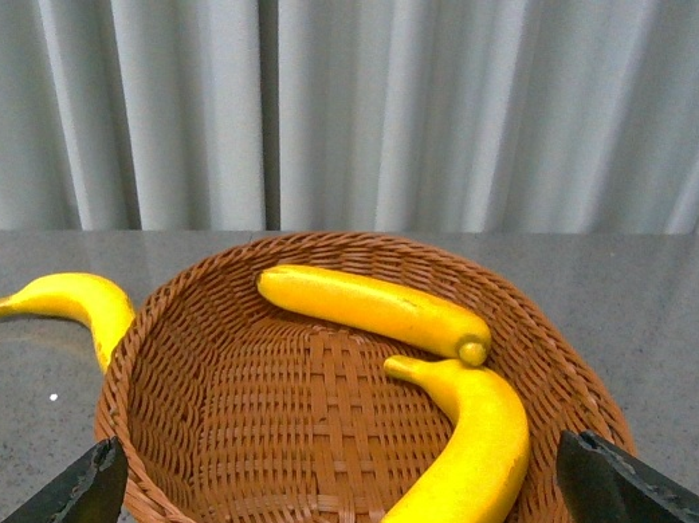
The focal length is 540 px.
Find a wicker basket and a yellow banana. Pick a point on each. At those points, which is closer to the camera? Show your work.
Wicker basket: pixel (269, 435), depth: about 31.2 cm
Yellow banana: pixel (405, 314), depth: about 36.8 cm
Depths: 31.2 < 36.8
Closer to the camera: wicker basket
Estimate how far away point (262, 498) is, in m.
0.271
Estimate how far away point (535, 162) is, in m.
0.616
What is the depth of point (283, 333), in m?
0.409
